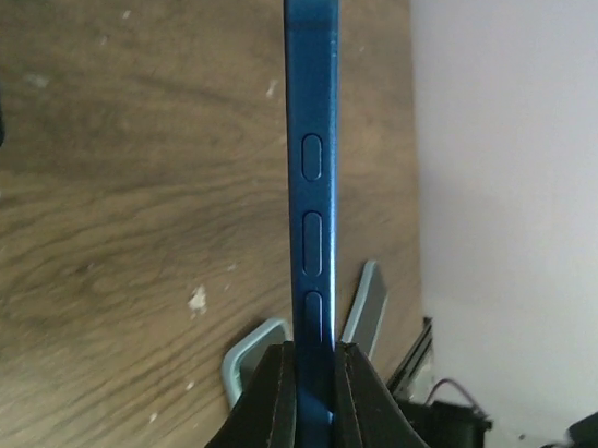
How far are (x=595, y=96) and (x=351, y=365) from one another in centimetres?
83.8

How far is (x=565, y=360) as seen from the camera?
0.795 meters

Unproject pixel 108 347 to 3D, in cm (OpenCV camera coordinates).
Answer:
(-10.7, 6.9, 24.4)

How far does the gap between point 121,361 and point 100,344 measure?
18 mm

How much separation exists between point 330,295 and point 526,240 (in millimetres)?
838

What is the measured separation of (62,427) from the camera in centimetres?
22.1

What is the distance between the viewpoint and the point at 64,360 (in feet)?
0.727

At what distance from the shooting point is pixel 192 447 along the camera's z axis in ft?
0.987

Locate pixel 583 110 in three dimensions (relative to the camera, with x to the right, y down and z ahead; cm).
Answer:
(49.4, -19.7, 71.8)

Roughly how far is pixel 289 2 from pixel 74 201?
0.665 ft

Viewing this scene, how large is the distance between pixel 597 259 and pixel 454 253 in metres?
0.248

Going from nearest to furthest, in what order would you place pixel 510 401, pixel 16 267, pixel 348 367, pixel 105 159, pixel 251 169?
pixel 348 367, pixel 16 267, pixel 105 159, pixel 251 169, pixel 510 401

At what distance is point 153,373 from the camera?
10.66 inches

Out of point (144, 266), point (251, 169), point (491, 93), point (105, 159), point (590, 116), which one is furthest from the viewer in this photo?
point (491, 93)

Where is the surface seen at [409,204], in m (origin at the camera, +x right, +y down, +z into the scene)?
(0.201, -0.036, 0.771)

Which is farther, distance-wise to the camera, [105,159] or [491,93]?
[491,93]

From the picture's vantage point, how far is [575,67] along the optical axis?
2.342 ft

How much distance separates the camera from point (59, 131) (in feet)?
0.717

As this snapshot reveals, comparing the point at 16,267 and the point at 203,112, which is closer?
the point at 16,267

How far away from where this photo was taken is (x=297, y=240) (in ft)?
0.231

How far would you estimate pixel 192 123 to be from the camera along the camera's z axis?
30.0cm

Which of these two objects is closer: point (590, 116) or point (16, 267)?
point (16, 267)

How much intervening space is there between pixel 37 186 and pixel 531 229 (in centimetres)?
80.8
